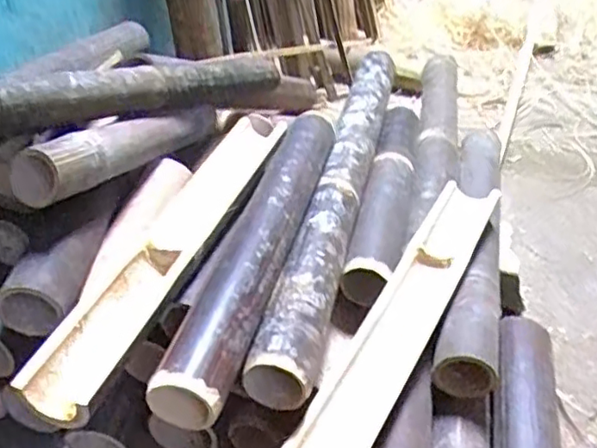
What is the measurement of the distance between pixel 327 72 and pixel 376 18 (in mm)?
404

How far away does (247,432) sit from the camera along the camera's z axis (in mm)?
663

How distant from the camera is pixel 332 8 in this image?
158.0cm

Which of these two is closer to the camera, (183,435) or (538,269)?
(183,435)

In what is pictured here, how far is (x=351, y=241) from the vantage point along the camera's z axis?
0.737m

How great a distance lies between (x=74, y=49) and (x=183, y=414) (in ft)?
1.798

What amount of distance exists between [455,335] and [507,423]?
0.096 metres

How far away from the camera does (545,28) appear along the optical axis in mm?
1558

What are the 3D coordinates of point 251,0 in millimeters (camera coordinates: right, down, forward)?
(-105, -504, 1440)

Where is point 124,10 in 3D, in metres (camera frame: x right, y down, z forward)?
(-0.320, -0.393, 1.177)

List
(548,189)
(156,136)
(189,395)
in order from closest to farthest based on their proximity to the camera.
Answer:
(189,395) < (156,136) < (548,189)

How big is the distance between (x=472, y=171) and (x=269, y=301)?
1.316 feet

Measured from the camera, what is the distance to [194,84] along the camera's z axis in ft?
2.897

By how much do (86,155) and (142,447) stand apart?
0.310m

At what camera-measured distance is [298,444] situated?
552 millimetres

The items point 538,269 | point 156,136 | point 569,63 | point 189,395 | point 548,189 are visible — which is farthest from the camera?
point 569,63

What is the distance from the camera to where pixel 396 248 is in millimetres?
785

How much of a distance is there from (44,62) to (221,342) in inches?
18.29

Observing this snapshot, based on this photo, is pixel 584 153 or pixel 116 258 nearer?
pixel 116 258

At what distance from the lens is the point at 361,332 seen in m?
0.644

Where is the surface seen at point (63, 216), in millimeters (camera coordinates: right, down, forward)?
(-281, -9, 765)

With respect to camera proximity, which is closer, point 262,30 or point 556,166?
point 556,166

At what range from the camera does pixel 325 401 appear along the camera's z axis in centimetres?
59.1
